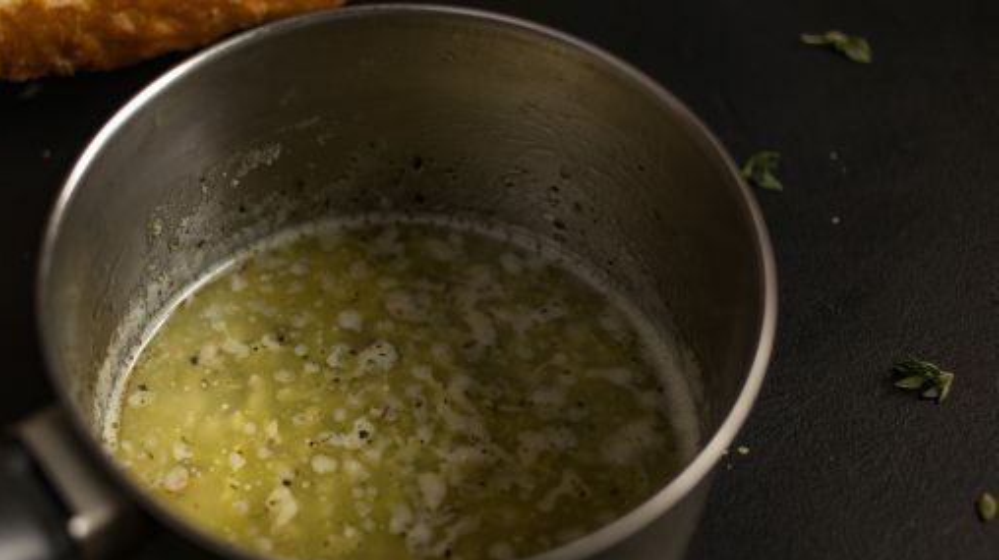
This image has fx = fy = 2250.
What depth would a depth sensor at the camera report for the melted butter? 51.1 cm
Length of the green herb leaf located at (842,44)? 1.9 cm
